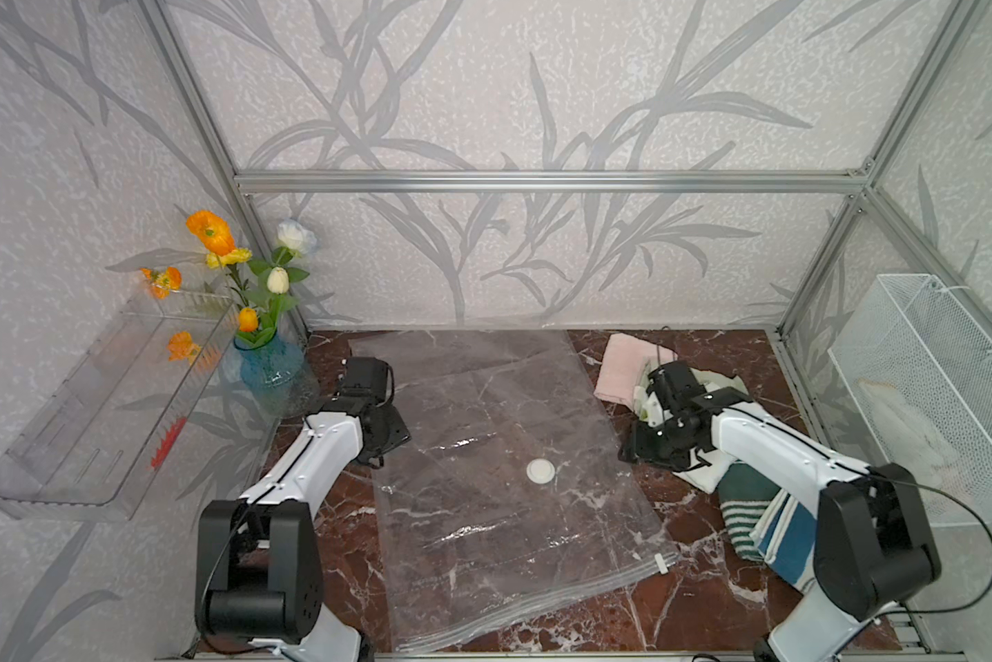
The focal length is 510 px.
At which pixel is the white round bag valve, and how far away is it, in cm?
(540, 470), 97.3 cm
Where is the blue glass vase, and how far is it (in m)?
(277, 374), 0.989 m
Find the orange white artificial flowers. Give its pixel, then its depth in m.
(259, 287), 0.929 m
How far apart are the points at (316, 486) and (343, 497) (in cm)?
46.0
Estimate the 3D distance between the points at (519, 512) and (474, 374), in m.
0.350
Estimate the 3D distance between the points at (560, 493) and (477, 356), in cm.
38.2
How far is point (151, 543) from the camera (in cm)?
78.2
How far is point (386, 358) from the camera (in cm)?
118.0
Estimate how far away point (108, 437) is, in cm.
70.7
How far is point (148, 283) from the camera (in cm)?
76.6
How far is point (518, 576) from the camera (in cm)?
85.5
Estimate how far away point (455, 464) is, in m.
1.000
